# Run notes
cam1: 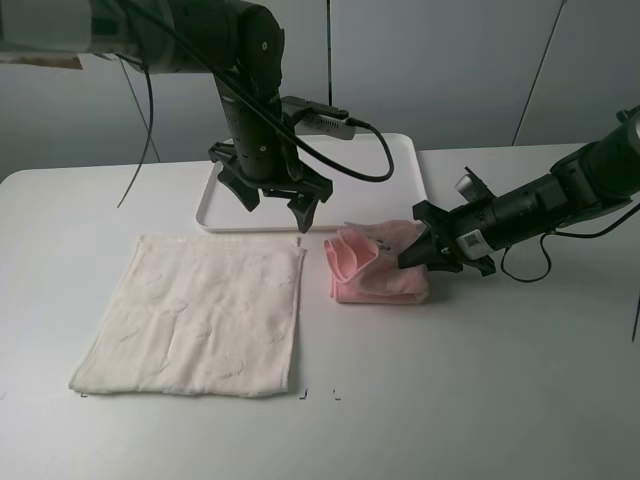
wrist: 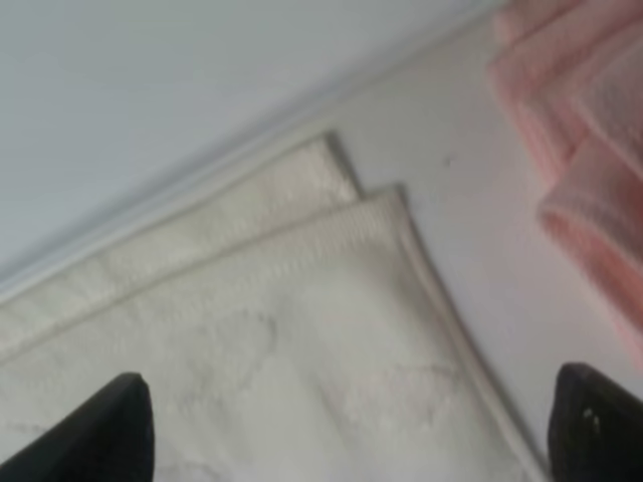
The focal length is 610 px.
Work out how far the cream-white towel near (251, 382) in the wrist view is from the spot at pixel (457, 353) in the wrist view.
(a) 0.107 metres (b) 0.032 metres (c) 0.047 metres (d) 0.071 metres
d
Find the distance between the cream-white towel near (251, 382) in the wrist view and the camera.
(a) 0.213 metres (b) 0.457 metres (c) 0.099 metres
a
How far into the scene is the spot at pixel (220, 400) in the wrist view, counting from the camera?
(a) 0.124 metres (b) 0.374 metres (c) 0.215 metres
c
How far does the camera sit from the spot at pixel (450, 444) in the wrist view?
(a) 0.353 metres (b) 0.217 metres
b
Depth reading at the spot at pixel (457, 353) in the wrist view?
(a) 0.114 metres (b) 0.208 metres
b
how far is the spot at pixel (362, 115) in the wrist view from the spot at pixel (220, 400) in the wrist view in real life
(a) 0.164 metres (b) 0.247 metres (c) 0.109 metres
c
